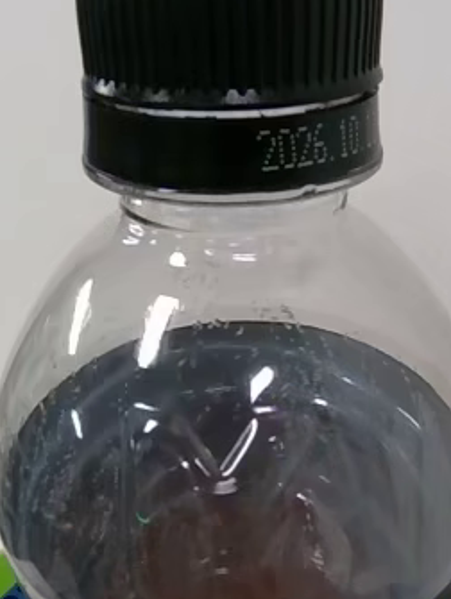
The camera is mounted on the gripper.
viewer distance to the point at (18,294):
44.6 centimetres
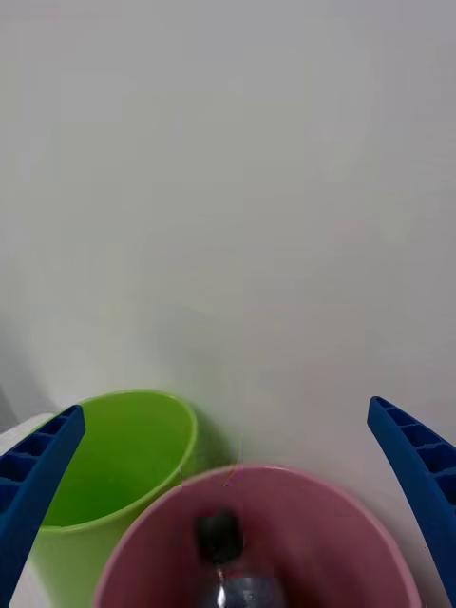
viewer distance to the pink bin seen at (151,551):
25.0 centimetres
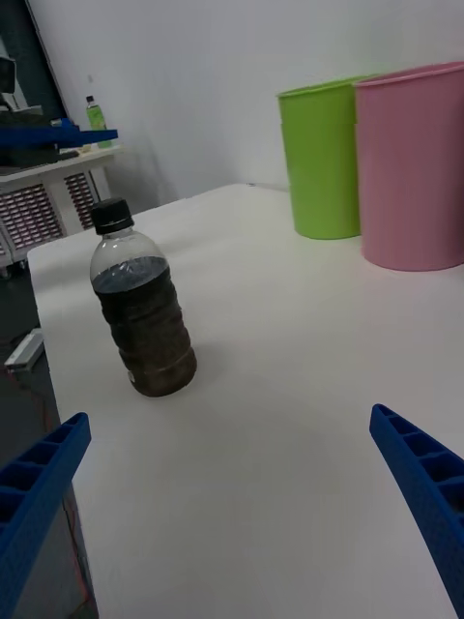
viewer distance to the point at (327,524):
23.5 centimetres
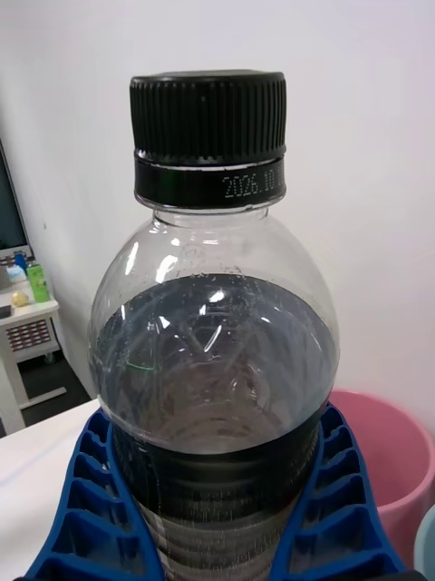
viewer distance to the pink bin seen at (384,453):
37.5 centimetres
